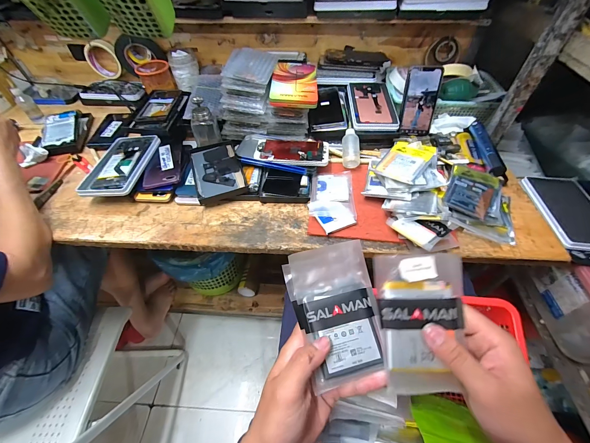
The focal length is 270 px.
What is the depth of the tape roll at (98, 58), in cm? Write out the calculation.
Edge pixels: (93, 40), (111, 79)
True size ~ 11.6 cm
Size in pixels = sqrt((111 - 93)**2 + (79 - 40)**2) = 43 px
Depth = focal length * true size / size in pixels = 270 * 11.6 / 43 = 72.8 cm
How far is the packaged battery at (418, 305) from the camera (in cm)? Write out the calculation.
Edge pixels: (417, 254), (424, 394)
True size ~ 13.5 cm
Size in pixels = sqrt((424 - 417)**2 + (394 - 254)**2) = 140 px
Depth = focal length * true size / size in pixels = 270 * 13.5 / 140 = 26.0 cm
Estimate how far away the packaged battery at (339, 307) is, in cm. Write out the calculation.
Edge pixels: (317, 248), (352, 380)
True size ~ 14.2 cm
Size in pixels = sqrt((352 - 317)**2 + (380 - 248)**2) = 137 px
Depth = focal length * true size / size in pixels = 270 * 14.2 / 137 = 28.0 cm
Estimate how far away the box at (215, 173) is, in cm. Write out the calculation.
Edge pixels: (209, 145), (224, 199)
True size ~ 12.0 cm
Size in pixels = sqrt((224 - 209)**2 + (199 - 145)**2) = 56 px
Depth = focal length * true size / size in pixels = 270 * 12.0 / 56 = 57.9 cm
